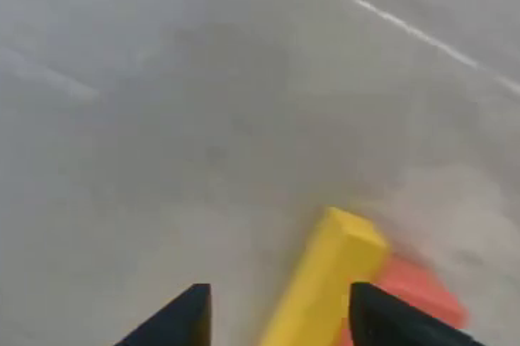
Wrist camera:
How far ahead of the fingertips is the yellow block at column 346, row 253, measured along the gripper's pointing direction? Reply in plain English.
The along-axis distance from the fingertips to the yellow block at column 346, row 253 works out to 0.021 m.
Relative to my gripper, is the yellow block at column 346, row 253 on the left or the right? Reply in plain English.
Relative to the gripper, the yellow block at column 346, row 253 is on the right.
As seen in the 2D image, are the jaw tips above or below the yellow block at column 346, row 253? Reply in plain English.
The jaw tips appear below the yellow block at column 346, row 253 in the 2D image.
